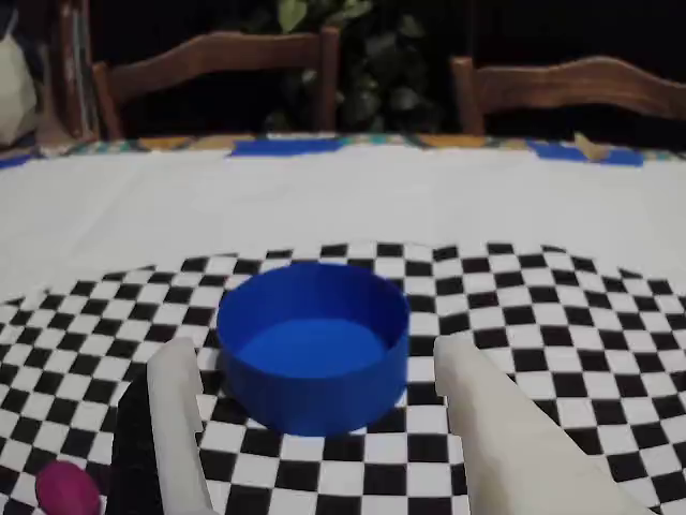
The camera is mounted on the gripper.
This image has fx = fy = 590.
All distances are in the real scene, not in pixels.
Compute the norm of the vector from pixel [306, 260] to pixel [17, 74].
Around 107.6cm.

Pixel [49, 58] is how far from the camera?
Around 115.2cm.

closer to camera: pixel [306, 260] or pixel [121, 25]?
Pixel [306, 260].

Of pixel [17, 74] and pixel [77, 309], which lies nearer to the camera?
Pixel [77, 309].

